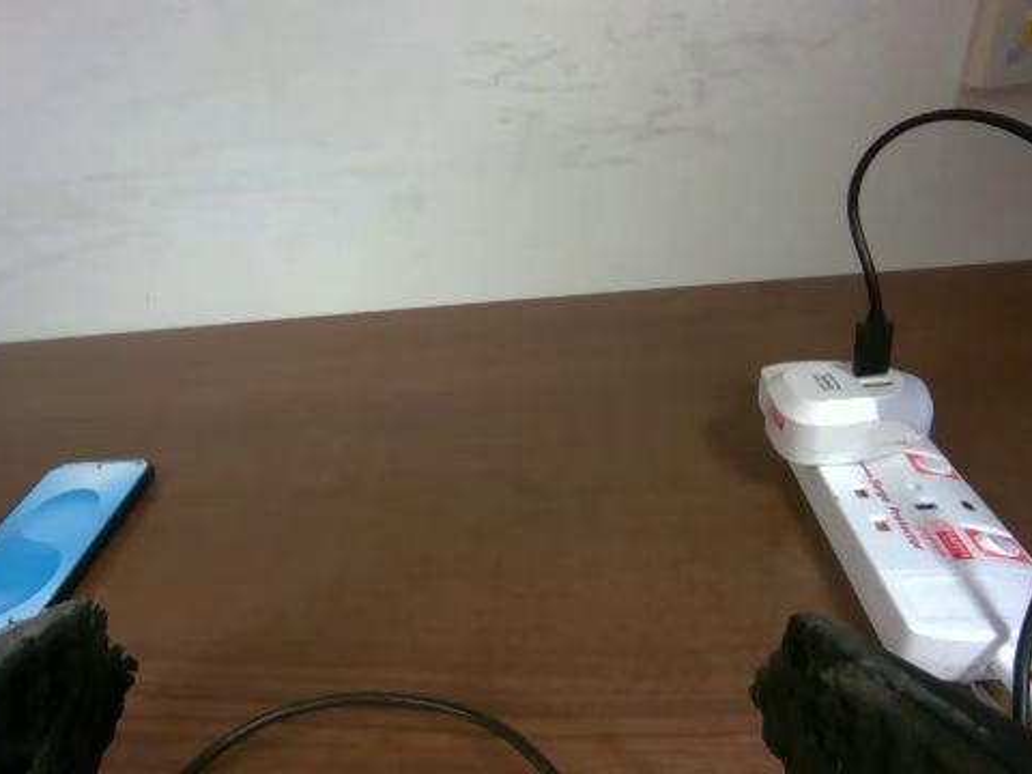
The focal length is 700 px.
Question: Would shifting the phone a little to the left in the picture bring it closer to the white adapter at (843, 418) there?
A. no
B. yes
Answer: A

Question: A mislabeled point sits on the white adapter although it was supposed to mark the phone. Is the mistake an offset to the right or left?
A. right
B. left
Answer: A

